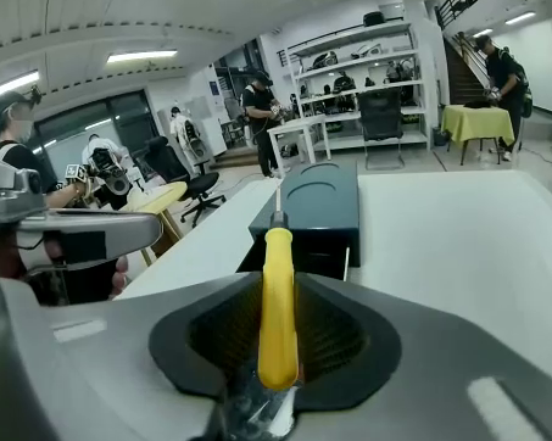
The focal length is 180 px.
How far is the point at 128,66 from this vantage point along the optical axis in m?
2.357

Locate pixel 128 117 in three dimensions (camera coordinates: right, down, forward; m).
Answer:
(-3.596, -2.298, 3.282)

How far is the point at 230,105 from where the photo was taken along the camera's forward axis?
525.1 cm

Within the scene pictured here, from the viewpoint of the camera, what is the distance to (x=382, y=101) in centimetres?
159.9

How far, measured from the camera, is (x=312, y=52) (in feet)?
7.551

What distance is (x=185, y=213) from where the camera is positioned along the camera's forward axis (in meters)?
2.383

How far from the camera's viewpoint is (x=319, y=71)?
2.105 meters

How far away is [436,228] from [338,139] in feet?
10.558

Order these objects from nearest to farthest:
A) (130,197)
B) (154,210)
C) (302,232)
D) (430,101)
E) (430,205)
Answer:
1. (302,232)
2. (430,205)
3. (154,210)
4. (130,197)
5. (430,101)

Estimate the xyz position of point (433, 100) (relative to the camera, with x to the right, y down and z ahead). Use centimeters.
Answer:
(237.2, -168.8, 183.1)

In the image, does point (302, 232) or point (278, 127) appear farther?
point (278, 127)

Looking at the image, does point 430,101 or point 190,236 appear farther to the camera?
point 430,101

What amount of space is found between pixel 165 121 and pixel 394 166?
4834mm

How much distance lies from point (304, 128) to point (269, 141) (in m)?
0.650

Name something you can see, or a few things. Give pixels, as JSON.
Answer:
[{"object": "screwdriver", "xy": [278, 289]}]

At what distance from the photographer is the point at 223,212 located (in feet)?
1.593

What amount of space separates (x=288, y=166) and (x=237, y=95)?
4531mm

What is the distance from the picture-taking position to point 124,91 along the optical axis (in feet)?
9.564
